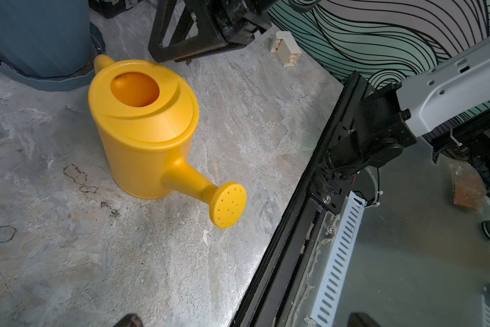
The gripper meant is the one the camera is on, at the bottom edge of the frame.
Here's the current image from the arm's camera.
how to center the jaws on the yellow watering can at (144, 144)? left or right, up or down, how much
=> Left: 8.7 centimeters; up: 3.9 centimeters.
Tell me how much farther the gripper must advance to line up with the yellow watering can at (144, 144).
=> 12.9 centimeters.
